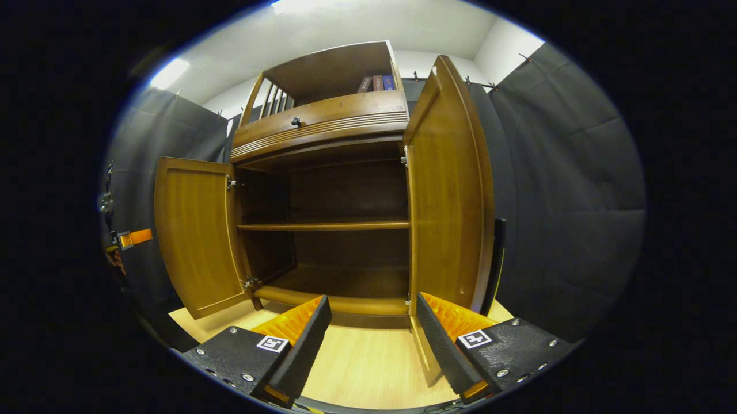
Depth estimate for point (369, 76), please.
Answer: 69.5 cm
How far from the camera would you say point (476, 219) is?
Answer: 12.7 cm
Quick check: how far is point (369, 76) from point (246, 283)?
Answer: 117.1 cm
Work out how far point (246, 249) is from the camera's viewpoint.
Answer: 54.2 cm
